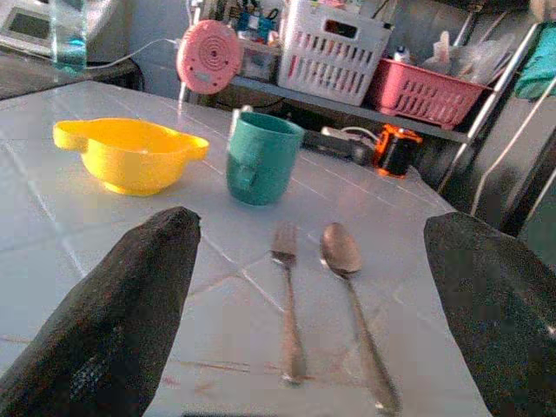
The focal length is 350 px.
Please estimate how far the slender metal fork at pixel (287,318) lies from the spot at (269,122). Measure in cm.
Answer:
24
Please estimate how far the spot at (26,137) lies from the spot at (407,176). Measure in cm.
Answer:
64
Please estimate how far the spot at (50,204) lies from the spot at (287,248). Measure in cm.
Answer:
21
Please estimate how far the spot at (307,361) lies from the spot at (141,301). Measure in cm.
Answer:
18
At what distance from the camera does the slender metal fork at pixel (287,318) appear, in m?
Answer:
0.25
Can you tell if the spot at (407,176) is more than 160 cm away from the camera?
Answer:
No.
